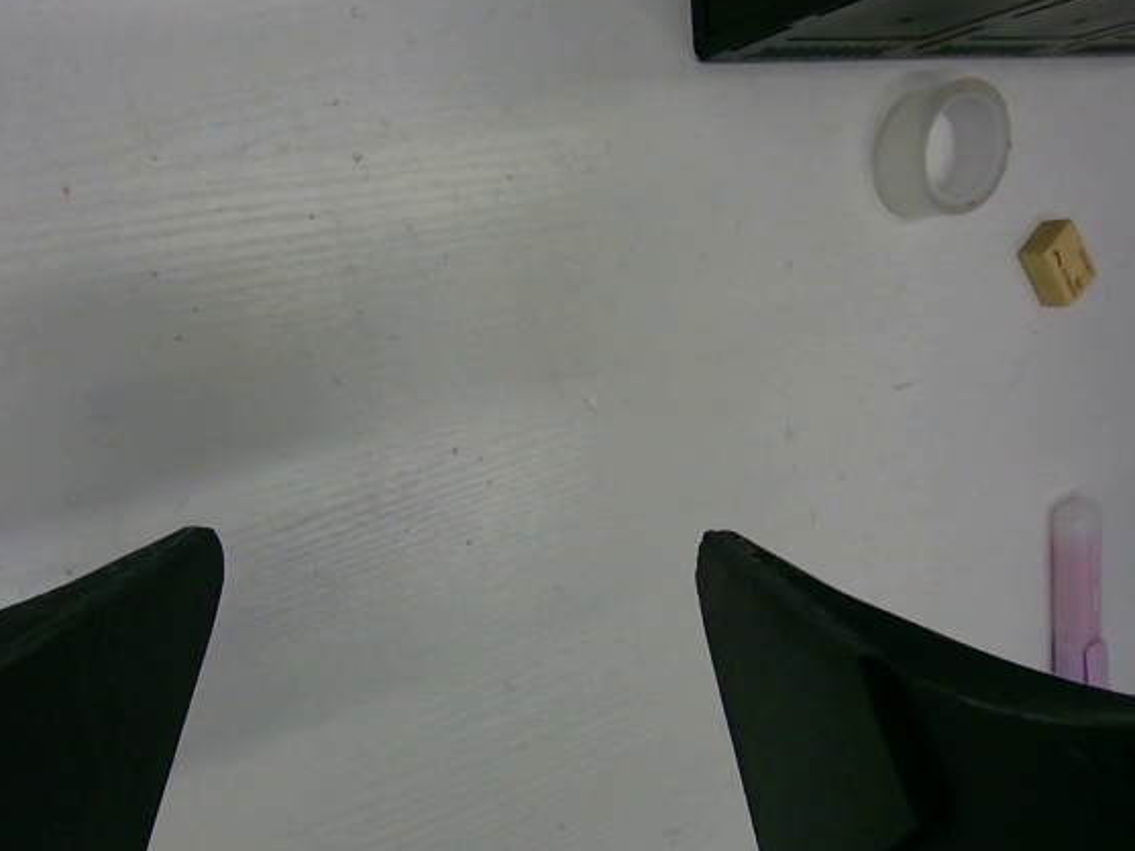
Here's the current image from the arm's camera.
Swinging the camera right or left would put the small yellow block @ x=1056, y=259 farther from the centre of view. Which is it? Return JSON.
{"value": "left"}
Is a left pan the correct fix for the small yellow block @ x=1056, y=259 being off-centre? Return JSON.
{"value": "no"}
